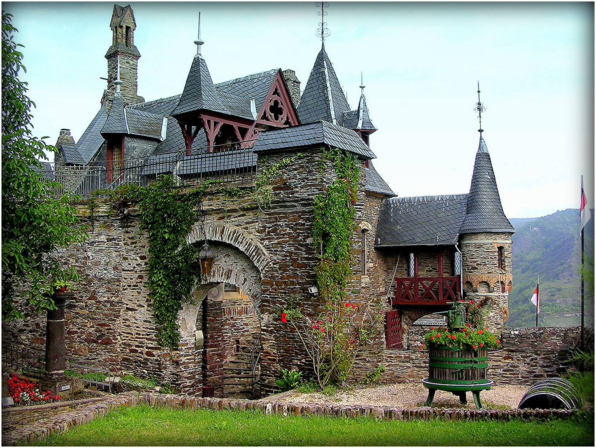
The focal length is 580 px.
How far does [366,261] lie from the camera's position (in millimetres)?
16953

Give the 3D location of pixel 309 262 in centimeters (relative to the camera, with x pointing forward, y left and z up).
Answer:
(1014, -21, -68)

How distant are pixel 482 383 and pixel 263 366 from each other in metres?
4.02

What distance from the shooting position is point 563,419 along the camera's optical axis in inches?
286

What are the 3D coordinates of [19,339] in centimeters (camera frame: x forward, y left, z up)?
(1396, 676, -279)

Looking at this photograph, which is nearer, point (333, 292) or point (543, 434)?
point (543, 434)

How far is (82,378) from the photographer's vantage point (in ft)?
39.8

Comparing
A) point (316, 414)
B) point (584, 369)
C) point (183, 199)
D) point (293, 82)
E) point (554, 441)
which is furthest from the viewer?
point (293, 82)

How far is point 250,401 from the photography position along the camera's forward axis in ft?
28.4

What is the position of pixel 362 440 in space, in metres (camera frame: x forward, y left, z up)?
(6.87, -0.77, -2.58)

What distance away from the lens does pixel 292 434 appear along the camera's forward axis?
23.4ft

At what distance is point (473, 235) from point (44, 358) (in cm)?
1186

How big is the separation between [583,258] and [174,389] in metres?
8.43

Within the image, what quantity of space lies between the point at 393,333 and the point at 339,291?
26.5 feet

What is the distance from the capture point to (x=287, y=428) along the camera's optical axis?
291 inches

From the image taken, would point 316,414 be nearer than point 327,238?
Yes

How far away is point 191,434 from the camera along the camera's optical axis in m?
7.41

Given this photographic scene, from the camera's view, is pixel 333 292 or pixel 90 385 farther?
pixel 90 385

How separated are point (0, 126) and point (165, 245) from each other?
5.04 meters

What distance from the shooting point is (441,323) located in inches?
912

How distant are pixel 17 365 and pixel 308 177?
324 inches

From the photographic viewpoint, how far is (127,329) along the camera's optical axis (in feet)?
42.0

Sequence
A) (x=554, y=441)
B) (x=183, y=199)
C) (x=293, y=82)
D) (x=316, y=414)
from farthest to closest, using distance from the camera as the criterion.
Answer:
(x=293, y=82) → (x=183, y=199) → (x=316, y=414) → (x=554, y=441)
